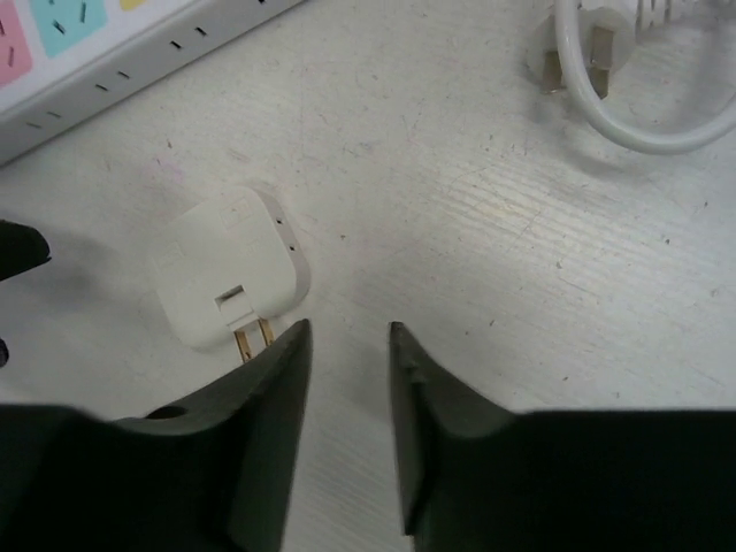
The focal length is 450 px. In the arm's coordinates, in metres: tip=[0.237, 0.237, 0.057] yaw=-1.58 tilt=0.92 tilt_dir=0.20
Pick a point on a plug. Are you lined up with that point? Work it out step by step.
Plug: at (606, 20)
Going straight down, the gripper lands at: (379, 323)
Error right in the image ≈ 0.081 m
Error up in the image ≈ 0.104 m
Image right, in the arm's axes = (cos(yaw), sin(yaw)) = (cos(-1.58), sin(-1.58)) = (-0.009, -1.000)
Image up, in the arm's axes = (-sin(yaw), cos(yaw)) = (1.000, -0.009)
Move = error right × image right + error up × image up = 0.081 × (-0.009, -1.000) + 0.104 × (1.000, -0.009) = (0.103, -0.082) m
Target = tip + move = (0.237, 0.237) + (0.103, -0.082) = (0.340, 0.155) m
Length of the move = √(0.103² + (-0.082)²) = 0.132 m
Lined up (within 0.02 m)? 0.132 ≥ 0.02, so no
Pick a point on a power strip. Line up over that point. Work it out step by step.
Power strip: at (75, 56)
Going straight down, the gripper lands at: (379, 323)
Error right in the image ≈ -0.124 m
Error up in the image ≈ 0.111 m
Image right, in the arm's axes = (cos(yaw), sin(yaw)) = (cos(-1.58), sin(-1.58)) = (-0.009, -1.000)
Image up, in the arm's axes = (-sin(yaw), cos(yaw)) = (1.000, -0.009)
Move = error right × image right + error up × image up = -0.124 × (-0.009, -1.000) + 0.111 × (1.000, -0.009) = (0.112, 0.123) m
Target = tip + move = (0.237, 0.237) + (0.112, 0.123) = (0.349, 0.360) m
Length of the move = √(0.112² + 0.123²) = 0.166 m
Lined up before the move (within 0.02 m)? 0.166 ≥ 0.02, so no
